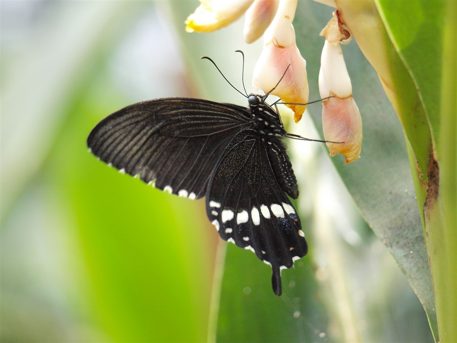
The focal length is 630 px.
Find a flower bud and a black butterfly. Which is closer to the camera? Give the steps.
Flower bud: pixel (342, 95), depth: about 14.2 cm
Black butterfly: pixel (215, 168), depth: about 20.8 cm
Comparison: 14.2 < 20.8
Answer: flower bud
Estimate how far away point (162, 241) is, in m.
0.24
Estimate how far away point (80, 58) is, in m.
0.26
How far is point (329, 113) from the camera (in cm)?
14.3
